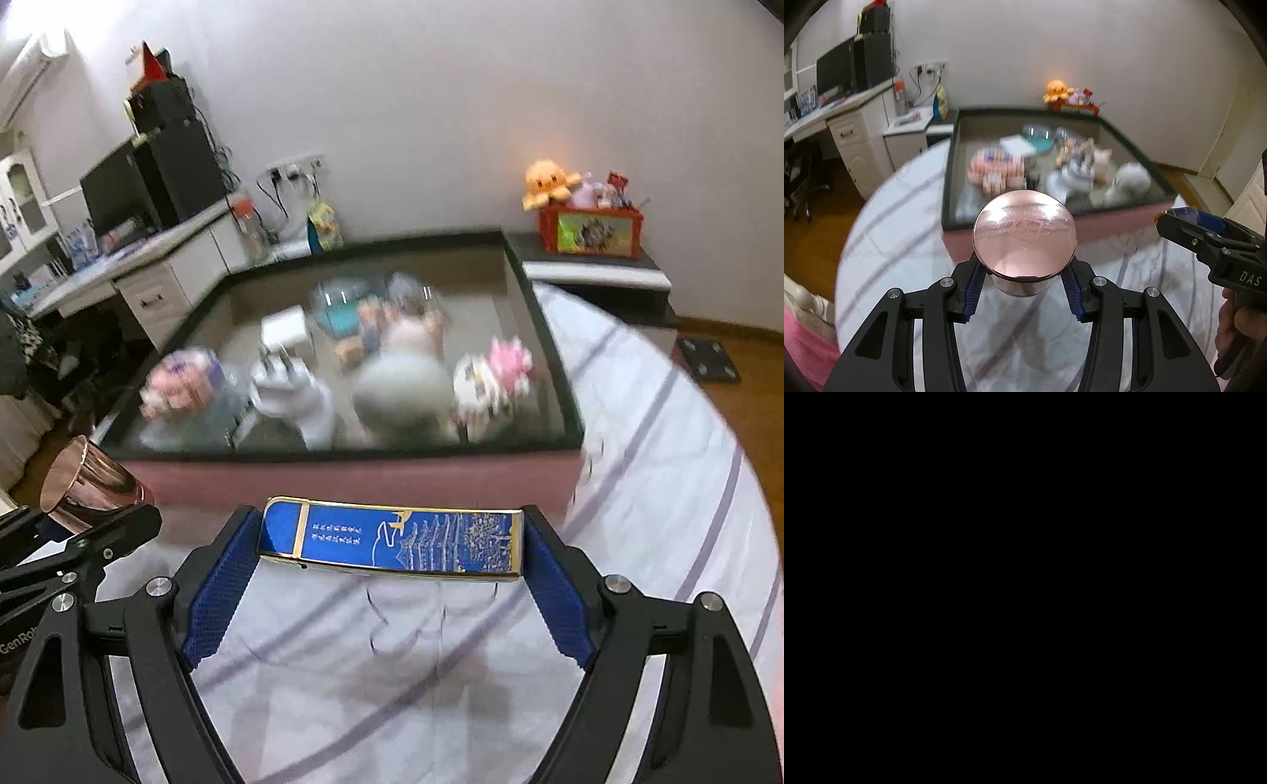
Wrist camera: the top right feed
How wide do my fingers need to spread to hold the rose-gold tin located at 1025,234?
5.1 centimetres
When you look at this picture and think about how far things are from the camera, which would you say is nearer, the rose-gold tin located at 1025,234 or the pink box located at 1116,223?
the rose-gold tin
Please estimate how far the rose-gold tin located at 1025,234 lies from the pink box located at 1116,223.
13.0 centimetres
